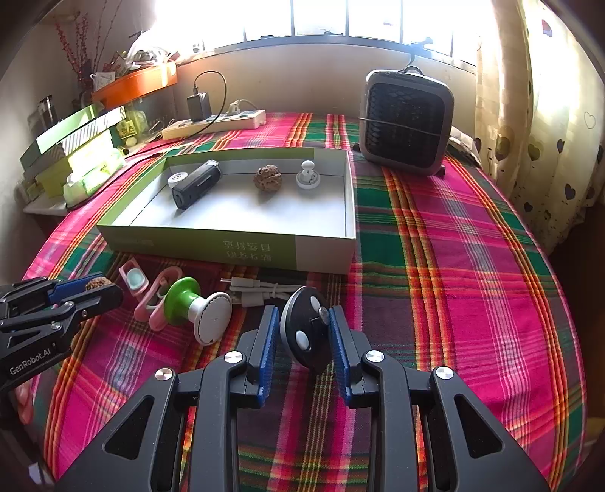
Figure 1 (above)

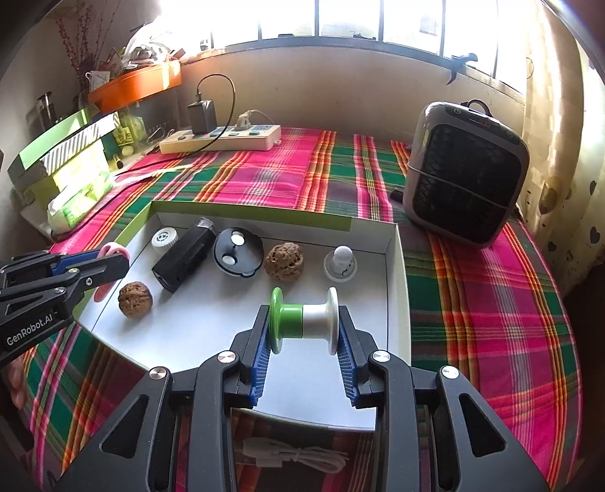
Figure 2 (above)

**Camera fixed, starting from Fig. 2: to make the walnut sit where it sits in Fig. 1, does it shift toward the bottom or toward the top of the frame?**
toward the top

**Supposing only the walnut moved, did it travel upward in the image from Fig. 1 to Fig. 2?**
no

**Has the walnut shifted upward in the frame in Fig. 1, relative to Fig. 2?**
yes

